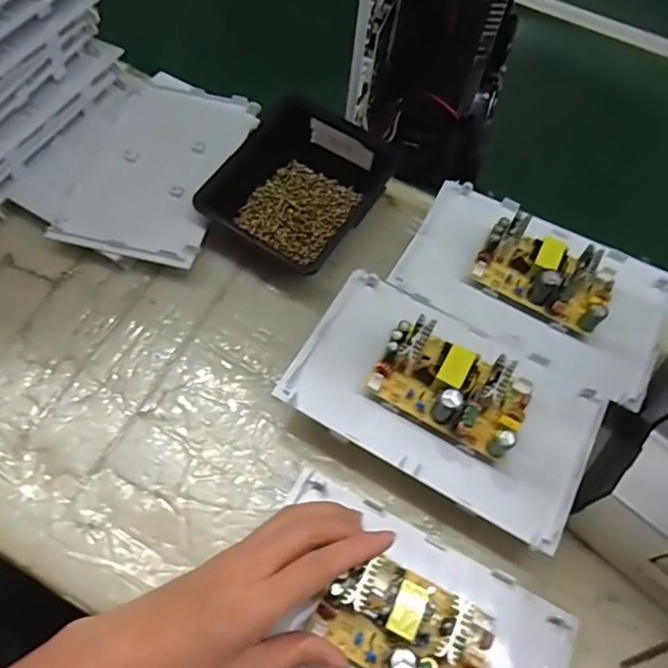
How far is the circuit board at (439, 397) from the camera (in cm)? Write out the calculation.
Edges: (384, 350), (523, 421)
Real size ≈ 10.1 cm
Size in the image = √((523 − 384)² + (421 − 350)²) = 156 px
Focal length ≈ 560 px
Depth = focal length × real size ÷ size in the image = 560 × 10.1 ÷ 156 = 36.3 cm
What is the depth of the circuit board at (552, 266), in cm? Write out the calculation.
Edges: (485, 241), (610, 304)
Real size ≈ 10.4 cm
Size in the image = √((610 − 485)² + (304 − 241)²) = 140 px
Depth = focal length × real size ÷ size in the image = 560 × 10.4 ÷ 140 = 41.6 cm
